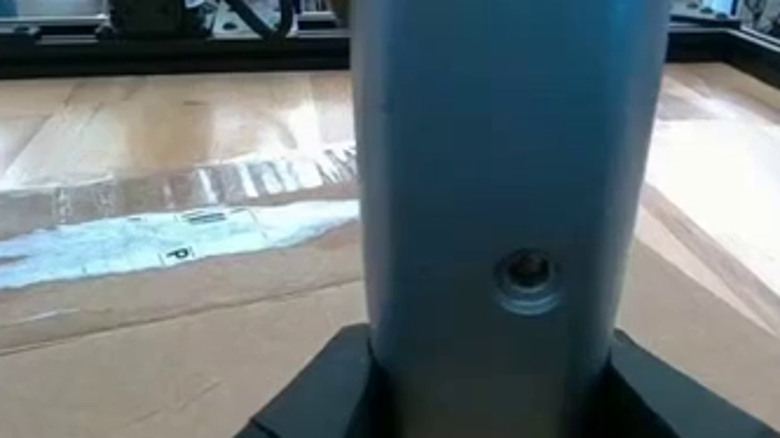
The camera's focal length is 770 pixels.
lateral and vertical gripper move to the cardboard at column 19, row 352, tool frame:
12 cm left; 5 cm down
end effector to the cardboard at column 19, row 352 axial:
8 cm
